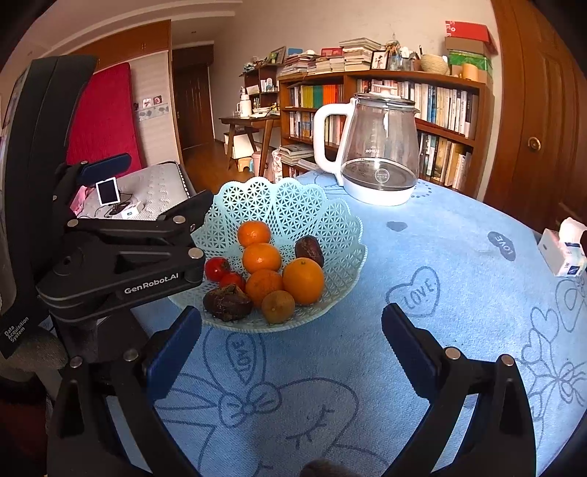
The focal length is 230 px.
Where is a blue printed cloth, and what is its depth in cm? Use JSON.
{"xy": [253, 404], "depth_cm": 13.7}
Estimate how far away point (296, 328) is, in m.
0.196
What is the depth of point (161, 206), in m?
1.165
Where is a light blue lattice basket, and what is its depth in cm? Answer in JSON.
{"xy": [294, 211], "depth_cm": 29.8}
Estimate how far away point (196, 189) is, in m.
2.438
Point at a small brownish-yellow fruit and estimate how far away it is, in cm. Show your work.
Pixel: (278, 307)
Edges: (263, 314), (293, 299)
Size in the image = sqrt((293 - 263)^2 + (314 - 299)^2) = 34 px
True size ≈ 2.8 cm
Distance = focal length * true size / size in the image = 230 * 2.8 / 34 = 18.9 cm
